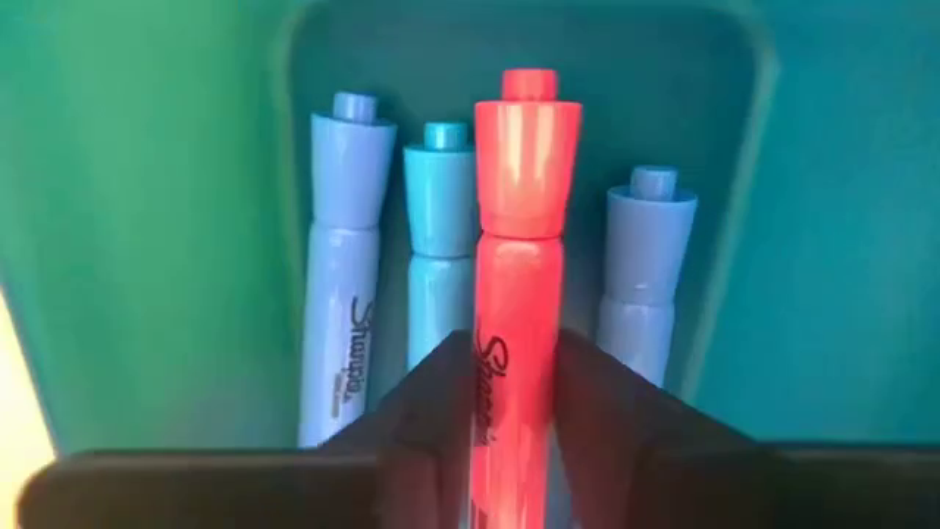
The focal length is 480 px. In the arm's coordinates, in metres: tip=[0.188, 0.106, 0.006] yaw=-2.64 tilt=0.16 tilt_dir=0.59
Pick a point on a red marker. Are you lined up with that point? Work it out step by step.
Red marker: at (522, 221)
Going straight down, the gripper lands at: (511, 349)
Offset right in the picture ≈ 0.001 m
Offset up in the picture ≈ 0.034 m
Picture right, in the arm's axes = (cos(yaw), sin(yaw)) = (cos(-2.64), sin(-2.64)) = (-0.877, -0.481)
Picture up, in the arm's axes = (-sin(yaw), cos(yaw)) = (0.481, -0.877)
Move = offset right * picture right + offset up * picture up = 0.001 * (-0.877, -0.481) + 0.034 * (0.481, -0.877) = (0.015, -0.030) m
Target = tip + move = (0.188, 0.106) + (0.015, -0.030) = (0.203, 0.076) m
Length of the move = sqrt(0.015^2 + (-0.030)^2) = 0.034 m
Lined up (within 0.02 m)? 0.034 >= 0.02, so no
